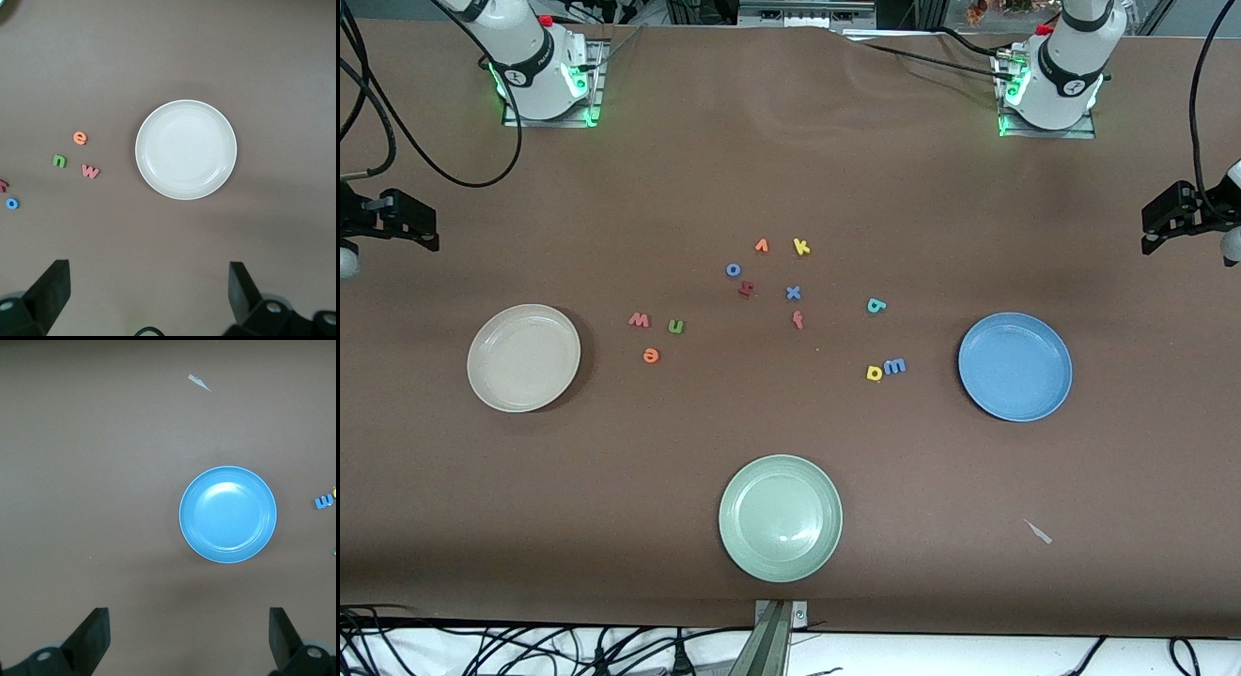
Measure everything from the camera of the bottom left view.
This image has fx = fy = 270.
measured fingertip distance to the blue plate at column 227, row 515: 0.407 m
